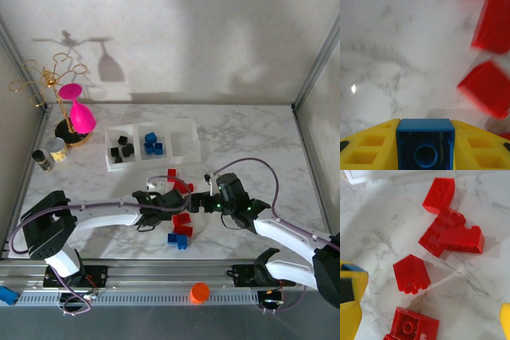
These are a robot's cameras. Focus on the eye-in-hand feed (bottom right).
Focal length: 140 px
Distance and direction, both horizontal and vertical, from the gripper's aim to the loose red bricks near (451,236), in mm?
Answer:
23 millimetres to the right and 24 millimetres up in the tool frame.
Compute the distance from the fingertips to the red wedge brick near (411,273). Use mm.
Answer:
roughly 84 millimetres
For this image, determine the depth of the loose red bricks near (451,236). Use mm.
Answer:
160 millimetres from the camera.
